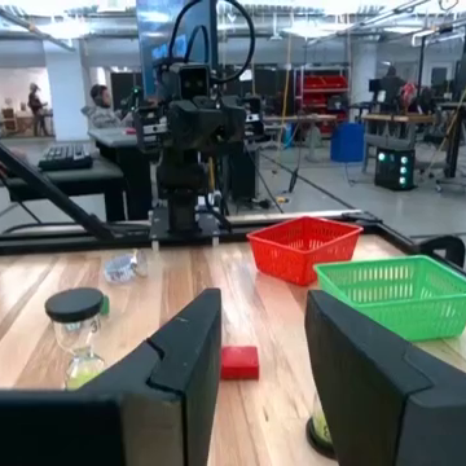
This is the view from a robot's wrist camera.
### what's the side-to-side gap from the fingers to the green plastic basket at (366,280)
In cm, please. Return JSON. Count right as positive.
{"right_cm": 16.5}

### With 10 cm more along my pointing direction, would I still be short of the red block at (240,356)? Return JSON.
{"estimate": true}

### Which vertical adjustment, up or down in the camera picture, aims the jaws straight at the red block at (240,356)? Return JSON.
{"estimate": "down"}

